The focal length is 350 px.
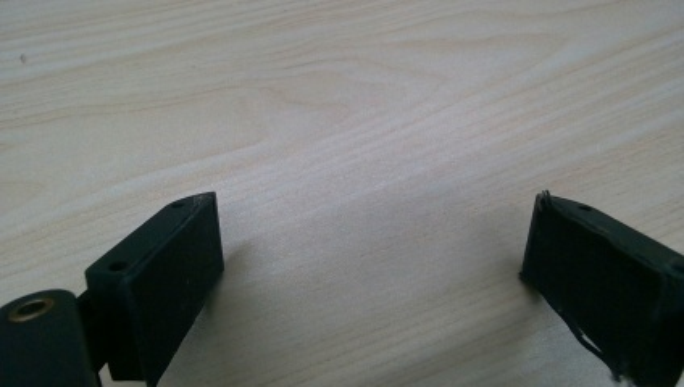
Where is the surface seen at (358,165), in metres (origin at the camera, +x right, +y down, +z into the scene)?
(0.006, -0.010, 0.119)

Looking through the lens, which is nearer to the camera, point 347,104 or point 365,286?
point 365,286

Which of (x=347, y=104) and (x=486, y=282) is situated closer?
(x=486, y=282)

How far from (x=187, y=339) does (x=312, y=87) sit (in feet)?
0.311

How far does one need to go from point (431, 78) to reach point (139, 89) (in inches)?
4.48

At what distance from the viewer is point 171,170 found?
0.389 ft

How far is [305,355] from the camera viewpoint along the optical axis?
92mm

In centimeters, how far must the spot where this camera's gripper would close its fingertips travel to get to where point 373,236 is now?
0.8

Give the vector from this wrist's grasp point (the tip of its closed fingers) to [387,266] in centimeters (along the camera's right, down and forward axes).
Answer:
(0.4, 1.4, -1.1)

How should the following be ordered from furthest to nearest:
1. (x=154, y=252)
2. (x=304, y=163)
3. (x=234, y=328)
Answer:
(x=304, y=163), (x=234, y=328), (x=154, y=252)

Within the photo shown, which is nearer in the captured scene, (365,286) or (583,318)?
(583,318)

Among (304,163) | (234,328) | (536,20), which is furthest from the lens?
(536,20)

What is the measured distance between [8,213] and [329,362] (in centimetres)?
11.2

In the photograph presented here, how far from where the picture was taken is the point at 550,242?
0.263ft

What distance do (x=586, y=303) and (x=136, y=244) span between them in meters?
0.091

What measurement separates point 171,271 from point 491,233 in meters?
0.088

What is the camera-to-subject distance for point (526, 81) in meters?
0.135

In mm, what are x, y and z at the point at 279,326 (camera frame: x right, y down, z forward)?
(-17, 36, 96)

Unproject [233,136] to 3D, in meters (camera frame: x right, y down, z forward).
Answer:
(-0.039, -0.021, 0.125)

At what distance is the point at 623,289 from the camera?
0.063m

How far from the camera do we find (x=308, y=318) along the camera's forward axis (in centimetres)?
9.6

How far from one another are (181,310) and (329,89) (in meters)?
0.094

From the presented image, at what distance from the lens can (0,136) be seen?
0.413 ft

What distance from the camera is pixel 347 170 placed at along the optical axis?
11.8cm

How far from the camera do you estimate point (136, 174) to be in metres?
0.118

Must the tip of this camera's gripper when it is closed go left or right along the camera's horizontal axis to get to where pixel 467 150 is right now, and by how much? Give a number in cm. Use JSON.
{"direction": "right", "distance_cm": 3.4}

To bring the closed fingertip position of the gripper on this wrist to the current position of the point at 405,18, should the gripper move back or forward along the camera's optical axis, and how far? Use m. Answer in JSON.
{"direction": "forward", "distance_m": 0.039}
